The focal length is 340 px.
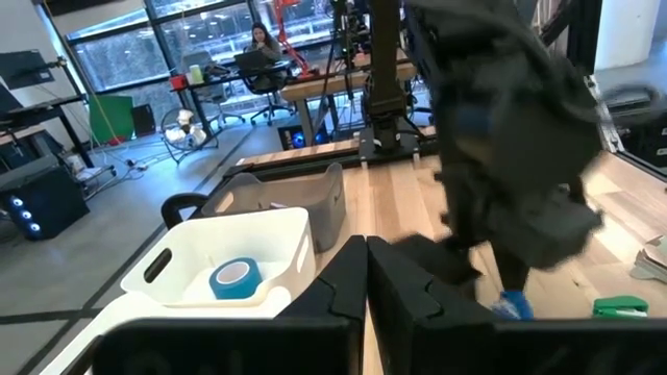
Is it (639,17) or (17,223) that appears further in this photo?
(639,17)

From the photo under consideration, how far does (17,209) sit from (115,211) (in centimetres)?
66.7

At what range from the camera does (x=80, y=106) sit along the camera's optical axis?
3.856 m

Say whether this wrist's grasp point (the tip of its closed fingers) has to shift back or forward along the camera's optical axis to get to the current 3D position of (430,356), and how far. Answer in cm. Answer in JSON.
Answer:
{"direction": "back", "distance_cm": 5.5}

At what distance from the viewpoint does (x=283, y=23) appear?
3.906 meters

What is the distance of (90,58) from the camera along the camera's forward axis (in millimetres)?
4375

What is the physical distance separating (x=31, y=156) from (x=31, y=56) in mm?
1001

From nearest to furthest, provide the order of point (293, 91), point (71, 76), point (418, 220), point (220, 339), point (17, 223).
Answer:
point (220, 339), point (418, 220), point (293, 91), point (17, 223), point (71, 76)

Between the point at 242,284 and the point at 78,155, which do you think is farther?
the point at 78,155

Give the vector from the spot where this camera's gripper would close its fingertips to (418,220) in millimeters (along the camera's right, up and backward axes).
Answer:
(112, -24, -388)

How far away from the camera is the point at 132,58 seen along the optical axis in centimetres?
435.6

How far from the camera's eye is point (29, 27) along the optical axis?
3.798 metres

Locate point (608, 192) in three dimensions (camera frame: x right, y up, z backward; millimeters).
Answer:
(380, -2, -465)

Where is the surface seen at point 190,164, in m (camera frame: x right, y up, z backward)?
(-1.674, 0.310, -3.873)

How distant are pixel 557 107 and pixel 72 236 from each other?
3510mm

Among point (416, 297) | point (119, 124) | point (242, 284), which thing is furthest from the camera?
point (119, 124)

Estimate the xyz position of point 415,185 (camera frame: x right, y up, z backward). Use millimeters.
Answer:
(140, 9, -596)

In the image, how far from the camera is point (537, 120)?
0.600ft

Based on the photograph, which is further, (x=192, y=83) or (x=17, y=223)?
(x=192, y=83)

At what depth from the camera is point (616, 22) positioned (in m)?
3.363

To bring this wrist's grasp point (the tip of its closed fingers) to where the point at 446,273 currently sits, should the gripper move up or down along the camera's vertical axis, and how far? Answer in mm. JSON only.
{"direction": "down", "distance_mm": 44}

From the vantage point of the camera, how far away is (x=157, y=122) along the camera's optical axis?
460.7cm

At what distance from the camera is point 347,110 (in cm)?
325.7

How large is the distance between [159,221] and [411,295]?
301.3cm

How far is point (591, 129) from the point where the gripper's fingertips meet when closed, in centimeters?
15.8

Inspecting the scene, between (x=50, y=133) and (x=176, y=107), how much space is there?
1418 millimetres

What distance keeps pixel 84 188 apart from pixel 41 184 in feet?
2.502
